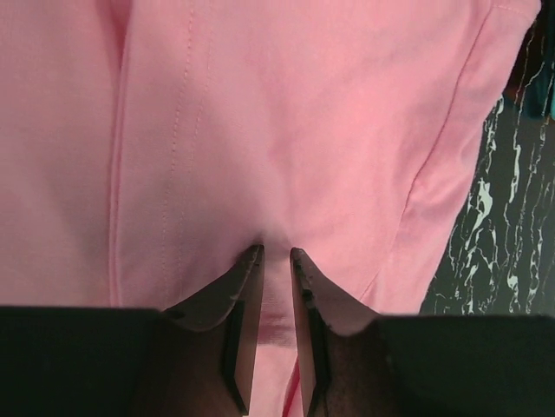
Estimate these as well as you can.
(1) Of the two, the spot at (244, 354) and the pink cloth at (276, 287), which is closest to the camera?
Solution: The spot at (244, 354)
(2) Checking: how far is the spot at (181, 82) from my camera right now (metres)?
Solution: 0.114 metres
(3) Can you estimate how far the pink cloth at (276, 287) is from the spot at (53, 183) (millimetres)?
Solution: 99 millimetres
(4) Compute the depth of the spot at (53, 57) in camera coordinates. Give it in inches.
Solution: 3.8 inches
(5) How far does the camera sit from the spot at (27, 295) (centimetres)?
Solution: 10.6 centimetres
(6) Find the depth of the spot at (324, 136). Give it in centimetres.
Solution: 15.6 centimetres
